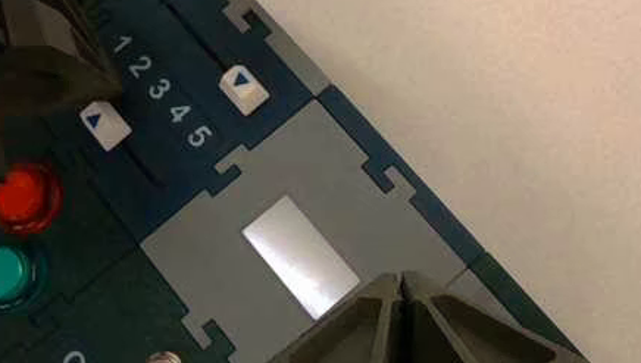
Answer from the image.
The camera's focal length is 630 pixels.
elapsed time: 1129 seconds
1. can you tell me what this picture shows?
a close-up of a dark blue and grey panel with sliders, numbers and coloured buttons on a pale surface, with dark gripper fingers at the edges.
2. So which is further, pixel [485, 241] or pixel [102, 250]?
pixel [485, 241]
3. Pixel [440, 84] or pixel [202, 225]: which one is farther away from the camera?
pixel [440, 84]
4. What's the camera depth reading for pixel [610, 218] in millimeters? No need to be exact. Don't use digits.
three hundred twenty-eight millimetres
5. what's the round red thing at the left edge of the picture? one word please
button
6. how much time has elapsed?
1129 seconds
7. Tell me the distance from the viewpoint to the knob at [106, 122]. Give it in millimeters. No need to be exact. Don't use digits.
two hundred eighty-two millimetres
